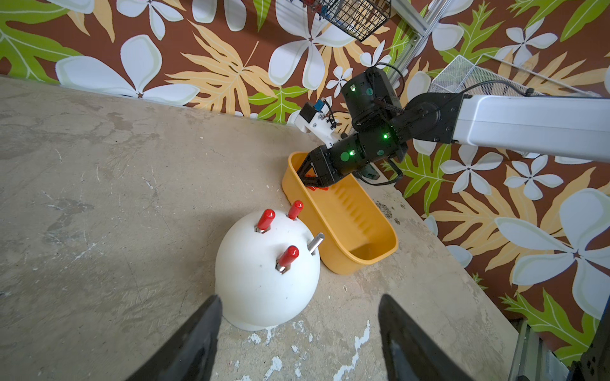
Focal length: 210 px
### I want to know the distance between the gripper fingertips and the yellow tub at [342, 213]. Tell me briefly.
Around 0.397 meters to the yellow tub at [342, 213].

